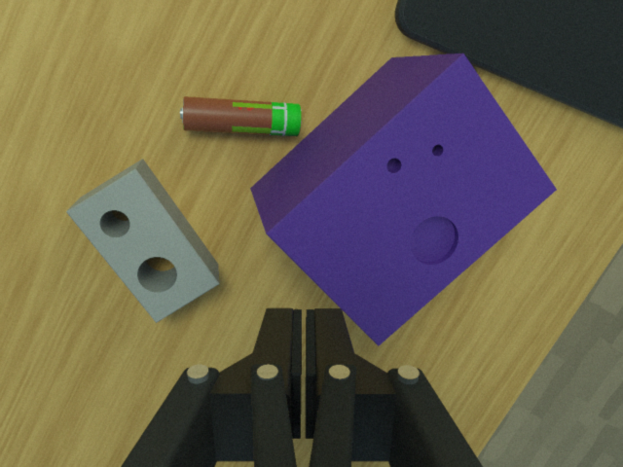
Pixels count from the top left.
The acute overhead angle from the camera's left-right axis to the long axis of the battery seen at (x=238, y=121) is 4°.
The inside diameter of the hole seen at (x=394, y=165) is 0.5 centimeters.
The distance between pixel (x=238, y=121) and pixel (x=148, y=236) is 6.2 centimeters.
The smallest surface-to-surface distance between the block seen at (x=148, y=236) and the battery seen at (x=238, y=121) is 2.3 centimeters.
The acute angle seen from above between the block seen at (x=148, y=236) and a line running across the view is 60°.
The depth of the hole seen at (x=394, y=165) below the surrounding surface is 0.6 centimeters.
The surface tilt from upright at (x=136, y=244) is 90°.
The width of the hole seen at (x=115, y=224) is 1.2 centimeters.
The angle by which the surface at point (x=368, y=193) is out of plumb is 90°.
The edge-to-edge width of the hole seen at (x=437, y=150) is 0.4 centimeters.
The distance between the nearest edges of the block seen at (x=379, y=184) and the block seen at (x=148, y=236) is 3.3 centimeters.
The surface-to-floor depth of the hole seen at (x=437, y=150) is 0.6 centimeters.
